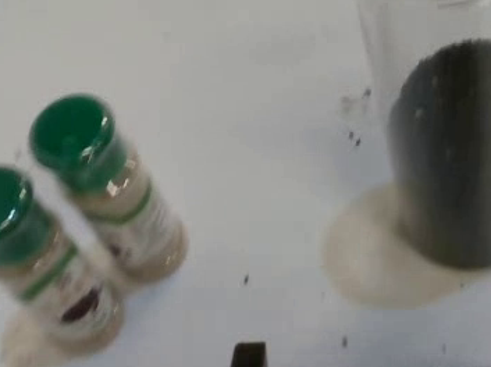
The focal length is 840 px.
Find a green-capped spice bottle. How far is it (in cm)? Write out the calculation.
Location: (78, 143)
Edge pixels: (82, 211), (142, 164)
Span in pixels = sqrt((142 - 82)^2 + (211 - 164)^2) = 76 px
Actual span ≈ 3.4 cm
Distance from the camera = focal length * actual span / span in pixels = 840 * 3.4 / 76 = 37.6 cm
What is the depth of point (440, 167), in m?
0.32
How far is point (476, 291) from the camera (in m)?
0.38
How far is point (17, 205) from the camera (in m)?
0.34
